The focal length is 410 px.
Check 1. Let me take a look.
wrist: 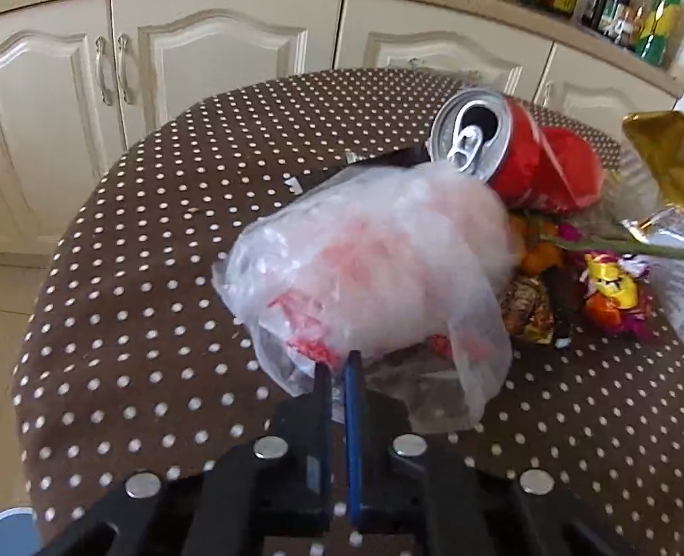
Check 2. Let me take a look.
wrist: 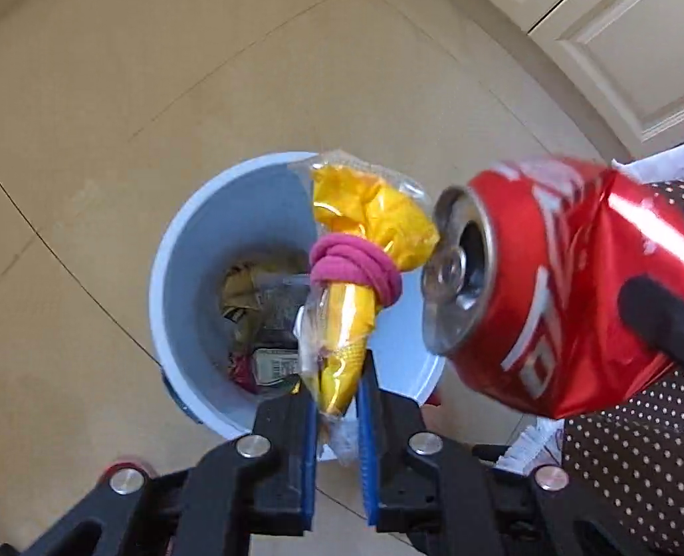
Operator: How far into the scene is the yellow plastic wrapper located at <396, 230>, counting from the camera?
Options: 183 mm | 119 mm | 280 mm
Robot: 119 mm
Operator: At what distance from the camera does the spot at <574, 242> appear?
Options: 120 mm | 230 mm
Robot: 120 mm
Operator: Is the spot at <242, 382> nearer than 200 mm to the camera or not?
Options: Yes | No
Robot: No
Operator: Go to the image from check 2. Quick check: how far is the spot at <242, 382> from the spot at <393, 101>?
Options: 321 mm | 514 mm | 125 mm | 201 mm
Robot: 514 mm
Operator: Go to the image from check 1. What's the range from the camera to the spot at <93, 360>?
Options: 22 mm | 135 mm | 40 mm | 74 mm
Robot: 135 mm
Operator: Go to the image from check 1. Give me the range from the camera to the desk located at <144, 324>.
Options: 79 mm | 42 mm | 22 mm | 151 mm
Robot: 151 mm
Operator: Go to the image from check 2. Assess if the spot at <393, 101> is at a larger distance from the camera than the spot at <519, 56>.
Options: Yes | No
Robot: No
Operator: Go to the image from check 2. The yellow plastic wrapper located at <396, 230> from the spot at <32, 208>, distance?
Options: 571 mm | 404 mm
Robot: 571 mm
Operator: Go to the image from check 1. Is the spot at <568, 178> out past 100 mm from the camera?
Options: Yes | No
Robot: Yes
